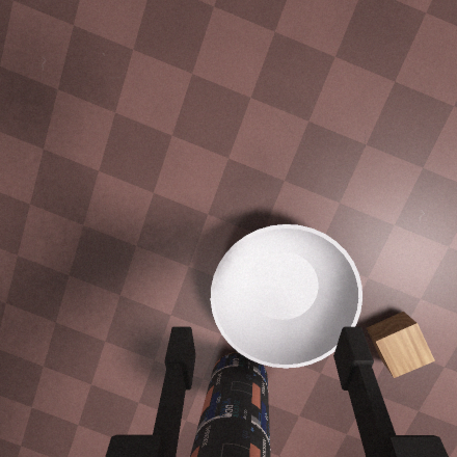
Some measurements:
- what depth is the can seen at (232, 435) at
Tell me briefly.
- Depth: 19.2 cm.
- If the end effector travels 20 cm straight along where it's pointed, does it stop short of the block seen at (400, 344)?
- No.
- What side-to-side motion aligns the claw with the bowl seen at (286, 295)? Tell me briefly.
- It's 2.8 cm right.
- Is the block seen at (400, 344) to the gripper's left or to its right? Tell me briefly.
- Confirmed: right.
